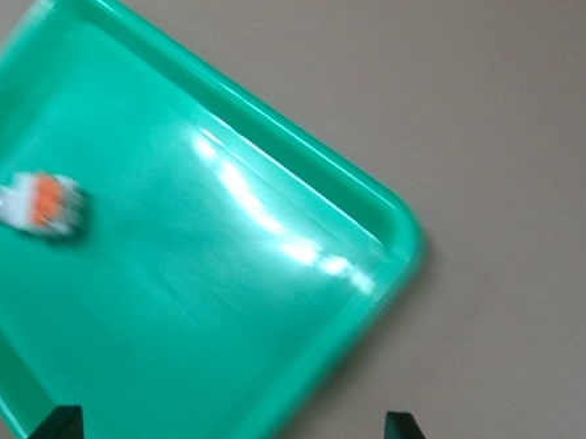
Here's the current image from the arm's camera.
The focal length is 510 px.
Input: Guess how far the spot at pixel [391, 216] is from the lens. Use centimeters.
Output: 27 cm
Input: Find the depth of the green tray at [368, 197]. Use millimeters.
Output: 278 mm
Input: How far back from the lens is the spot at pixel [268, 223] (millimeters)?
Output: 312 mm
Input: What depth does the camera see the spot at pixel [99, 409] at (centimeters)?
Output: 31 cm
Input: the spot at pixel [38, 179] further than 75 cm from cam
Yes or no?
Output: No
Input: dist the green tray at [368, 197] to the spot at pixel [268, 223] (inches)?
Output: 3 in
